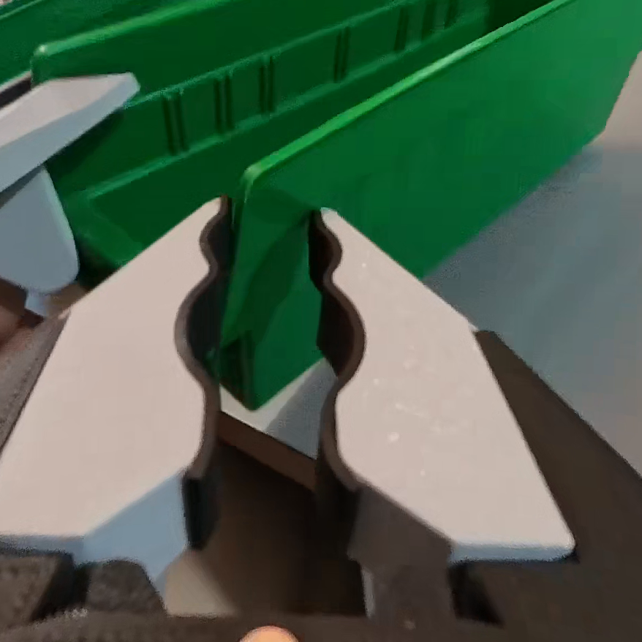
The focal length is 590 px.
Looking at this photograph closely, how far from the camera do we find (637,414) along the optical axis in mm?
217

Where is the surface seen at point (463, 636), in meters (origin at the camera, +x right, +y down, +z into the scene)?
(0.012, 0.027, 0.057)

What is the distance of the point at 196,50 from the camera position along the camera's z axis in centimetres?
20.0

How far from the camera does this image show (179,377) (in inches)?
3.28

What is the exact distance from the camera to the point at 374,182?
167 millimetres

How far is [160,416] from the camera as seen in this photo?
0.078 meters

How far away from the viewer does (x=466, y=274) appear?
0.950 ft

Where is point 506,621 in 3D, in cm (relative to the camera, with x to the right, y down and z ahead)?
(1.7, 2.8, 6.2)

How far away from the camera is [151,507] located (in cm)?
6.9

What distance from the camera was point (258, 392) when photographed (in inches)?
7.22

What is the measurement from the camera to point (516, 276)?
11.05 inches
